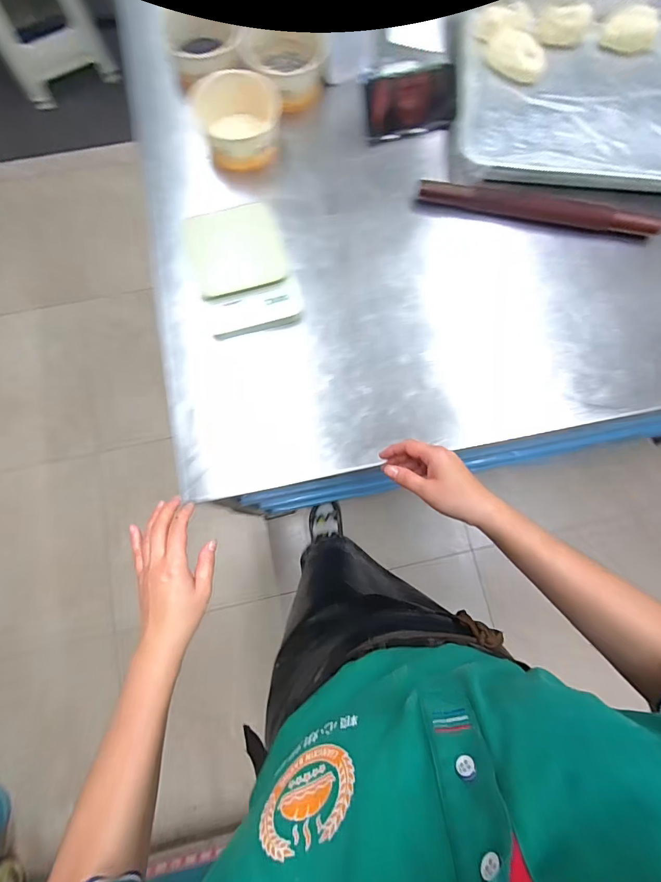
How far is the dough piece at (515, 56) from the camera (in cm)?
73.7
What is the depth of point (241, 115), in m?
0.620
